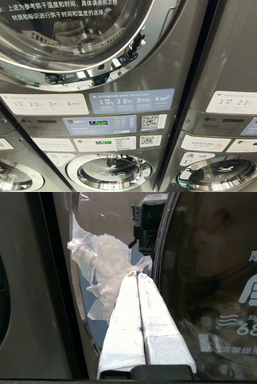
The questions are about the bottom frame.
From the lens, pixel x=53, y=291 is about 34.1 centimeters away.
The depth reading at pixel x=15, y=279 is 31.3 centimeters.
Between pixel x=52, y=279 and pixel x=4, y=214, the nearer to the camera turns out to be pixel x=4, y=214.
